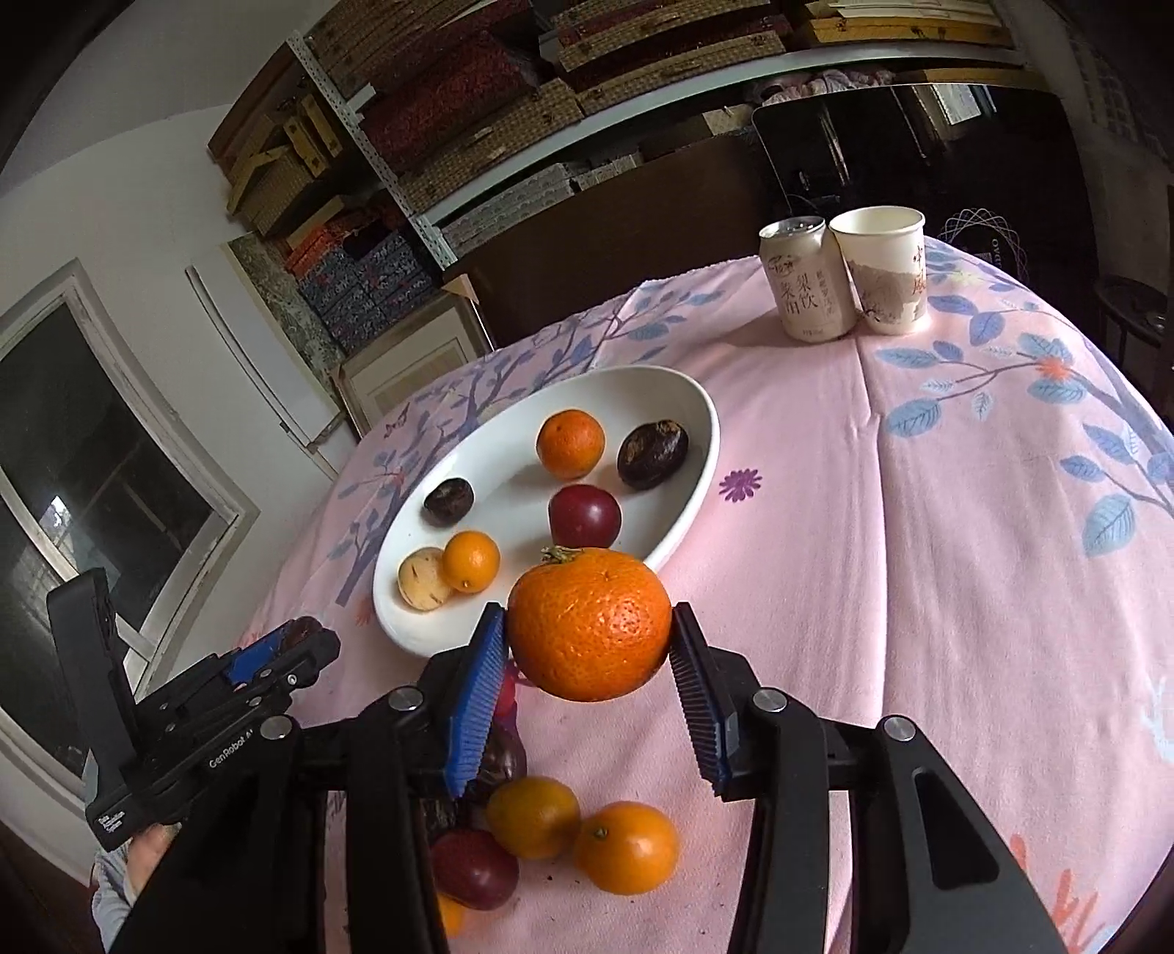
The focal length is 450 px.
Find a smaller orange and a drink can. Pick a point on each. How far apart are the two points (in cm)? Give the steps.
Smaller orange: pixel (470, 561), depth ≈ 25.8 cm
Drink can: pixel (800, 256), depth ≈ 25.7 cm
Difference in the image plane ≈ 29.9 cm
Depth difference = 25.8 - 25.7 = 0.1 cm
Total distance = sqrt(difference in the image plane^2 + depth difference^2) = sqrt(29.9^2 + 0.1^2) = 29.9 cm
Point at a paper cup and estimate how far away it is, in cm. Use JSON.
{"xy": [882, 240], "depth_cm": 20.7}
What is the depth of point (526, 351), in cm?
56.2
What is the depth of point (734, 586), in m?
0.203
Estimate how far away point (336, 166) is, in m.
0.982
